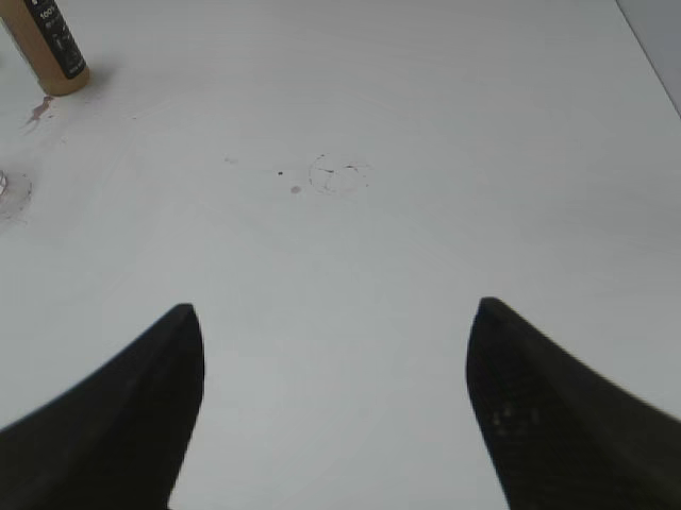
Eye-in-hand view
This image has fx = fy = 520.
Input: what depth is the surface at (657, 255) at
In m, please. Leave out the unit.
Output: 0.387
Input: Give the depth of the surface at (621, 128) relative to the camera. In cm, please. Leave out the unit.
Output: 46.3
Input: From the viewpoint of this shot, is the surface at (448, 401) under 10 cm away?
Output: Nope.
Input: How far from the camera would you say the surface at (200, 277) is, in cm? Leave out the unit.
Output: 39.7
